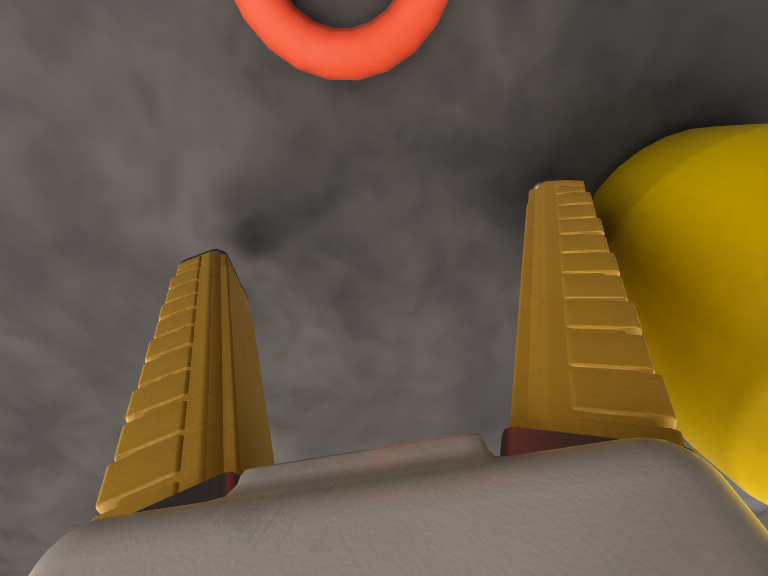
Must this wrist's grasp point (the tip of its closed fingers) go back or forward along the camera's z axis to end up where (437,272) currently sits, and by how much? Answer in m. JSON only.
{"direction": "forward", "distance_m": 0.028}

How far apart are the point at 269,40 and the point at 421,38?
0.051 m

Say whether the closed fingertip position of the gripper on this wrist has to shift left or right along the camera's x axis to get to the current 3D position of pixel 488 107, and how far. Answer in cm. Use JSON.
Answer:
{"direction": "right", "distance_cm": 4.3}

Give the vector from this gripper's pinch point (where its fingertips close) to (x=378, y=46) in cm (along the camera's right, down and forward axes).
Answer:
(0.0, -6.3, -3.4)

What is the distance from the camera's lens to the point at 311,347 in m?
0.218

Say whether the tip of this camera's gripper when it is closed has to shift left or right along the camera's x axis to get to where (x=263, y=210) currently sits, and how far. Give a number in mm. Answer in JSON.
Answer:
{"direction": "left", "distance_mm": 52}

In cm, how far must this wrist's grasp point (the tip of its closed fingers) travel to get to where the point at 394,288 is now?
3.8

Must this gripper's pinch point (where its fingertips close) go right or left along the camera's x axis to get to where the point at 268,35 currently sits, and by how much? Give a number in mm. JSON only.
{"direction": "left", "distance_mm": 36}

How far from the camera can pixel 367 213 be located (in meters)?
0.179

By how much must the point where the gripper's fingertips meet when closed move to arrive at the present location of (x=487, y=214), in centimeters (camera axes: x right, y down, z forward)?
(4.9, -1.6, 1.3)

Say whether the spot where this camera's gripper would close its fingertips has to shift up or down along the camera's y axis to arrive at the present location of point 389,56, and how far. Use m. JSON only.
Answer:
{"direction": "up", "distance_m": 0.061}

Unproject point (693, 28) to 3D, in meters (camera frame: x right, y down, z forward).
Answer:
(0.113, -0.095, 0.146)

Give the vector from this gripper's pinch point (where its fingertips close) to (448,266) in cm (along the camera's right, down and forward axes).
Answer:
(3.3, 0.7, 2.7)

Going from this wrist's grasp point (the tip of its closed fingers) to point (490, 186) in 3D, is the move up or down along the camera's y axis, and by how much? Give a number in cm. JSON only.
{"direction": "up", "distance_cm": 2.7}

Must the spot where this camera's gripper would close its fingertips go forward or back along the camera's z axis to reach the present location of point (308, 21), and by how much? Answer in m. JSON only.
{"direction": "back", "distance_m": 0.034}

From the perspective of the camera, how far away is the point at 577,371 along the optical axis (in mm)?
69

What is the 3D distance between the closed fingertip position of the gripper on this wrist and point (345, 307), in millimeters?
50

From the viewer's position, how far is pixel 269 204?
176 millimetres

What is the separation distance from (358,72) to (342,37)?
11mm

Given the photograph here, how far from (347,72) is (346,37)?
1.0cm
